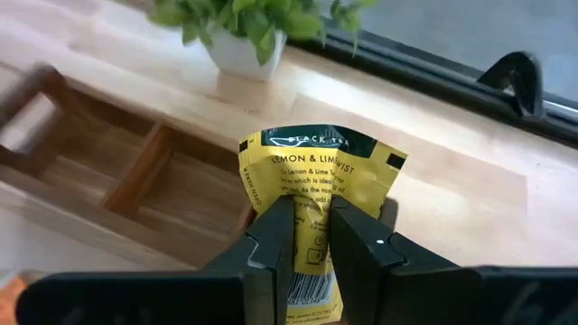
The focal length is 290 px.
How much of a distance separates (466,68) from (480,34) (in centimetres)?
30.7

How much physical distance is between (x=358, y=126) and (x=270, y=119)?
0.08 meters

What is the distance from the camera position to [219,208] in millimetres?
216

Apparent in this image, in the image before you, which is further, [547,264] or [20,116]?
[547,264]

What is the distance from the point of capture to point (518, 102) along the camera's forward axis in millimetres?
270

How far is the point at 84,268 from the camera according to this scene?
0.640 ft

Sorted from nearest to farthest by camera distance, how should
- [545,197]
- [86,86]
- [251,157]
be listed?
[251,157]
[86,86]
[545,197]

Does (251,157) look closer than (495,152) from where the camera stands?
Yes

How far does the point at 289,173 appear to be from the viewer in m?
0.10

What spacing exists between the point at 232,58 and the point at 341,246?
0.21m

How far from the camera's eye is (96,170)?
21.9cm

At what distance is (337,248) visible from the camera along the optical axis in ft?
0.31

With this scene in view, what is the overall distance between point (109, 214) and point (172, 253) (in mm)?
43

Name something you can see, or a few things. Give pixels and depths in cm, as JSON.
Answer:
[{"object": "yellow packet", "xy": [316, 181], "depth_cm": 9.9}]

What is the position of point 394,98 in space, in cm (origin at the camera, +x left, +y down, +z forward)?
(-10.5, -6.2, 28.8)

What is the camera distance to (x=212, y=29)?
7.28 inches

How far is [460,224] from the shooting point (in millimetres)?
238

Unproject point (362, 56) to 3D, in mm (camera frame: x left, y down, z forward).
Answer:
(-73, -102, 284)
